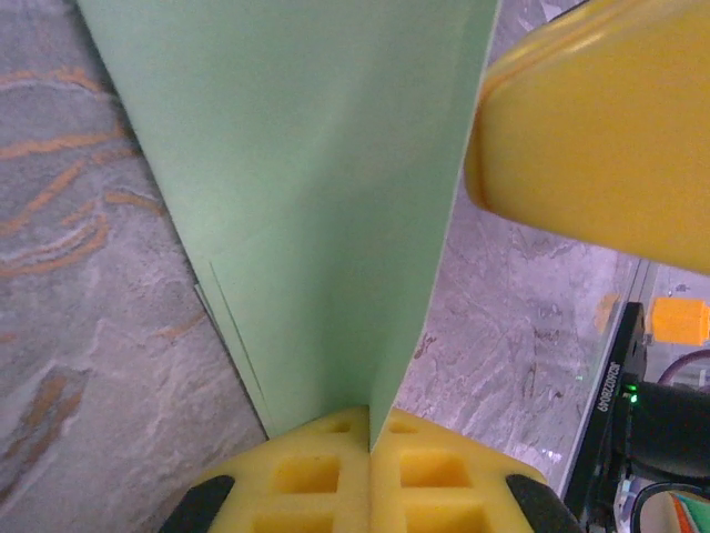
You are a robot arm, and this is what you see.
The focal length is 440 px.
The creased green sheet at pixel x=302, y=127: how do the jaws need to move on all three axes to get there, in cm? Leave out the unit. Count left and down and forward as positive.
[1.2, -6.1, 1.2]
